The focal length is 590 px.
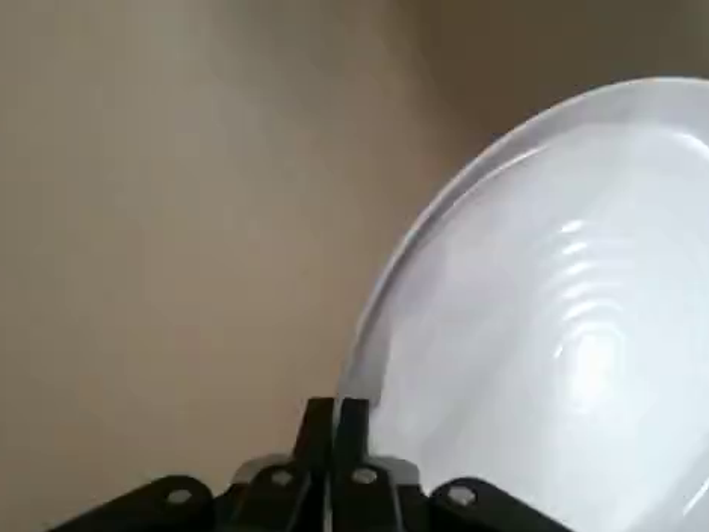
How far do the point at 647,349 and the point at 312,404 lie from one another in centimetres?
11.4

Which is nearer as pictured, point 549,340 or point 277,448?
point 549,340

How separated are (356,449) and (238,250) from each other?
222mm

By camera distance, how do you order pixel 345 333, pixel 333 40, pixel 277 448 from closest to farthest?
1. pixel 333 40
2. pixel 345 333
3. pixel 277 448

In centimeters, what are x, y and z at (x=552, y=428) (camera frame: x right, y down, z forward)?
(6.3, 5.1, 18.5)

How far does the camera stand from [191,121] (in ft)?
0.950

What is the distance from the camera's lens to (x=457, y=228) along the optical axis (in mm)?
152

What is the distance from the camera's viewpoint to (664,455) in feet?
0.678

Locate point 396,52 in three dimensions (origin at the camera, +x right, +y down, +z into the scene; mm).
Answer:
(20, -102, 273)

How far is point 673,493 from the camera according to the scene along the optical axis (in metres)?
0.212

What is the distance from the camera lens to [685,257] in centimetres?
18.2

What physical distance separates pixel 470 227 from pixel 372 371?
0.046m

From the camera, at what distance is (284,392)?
392 mm

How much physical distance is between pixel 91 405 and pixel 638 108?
0.371 meters

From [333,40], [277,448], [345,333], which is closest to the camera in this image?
[333,40]

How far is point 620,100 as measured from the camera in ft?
0.484

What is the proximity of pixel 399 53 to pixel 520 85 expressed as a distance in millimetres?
62

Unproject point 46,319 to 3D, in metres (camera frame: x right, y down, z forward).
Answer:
(-0.183, 0.032, 0.353)

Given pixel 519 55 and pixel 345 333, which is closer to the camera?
pixel 519 55

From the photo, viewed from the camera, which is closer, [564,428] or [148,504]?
[148,504]

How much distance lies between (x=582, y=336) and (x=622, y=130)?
0.207ft

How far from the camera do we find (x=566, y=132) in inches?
5.95

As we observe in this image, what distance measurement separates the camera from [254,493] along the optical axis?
4.17 inches
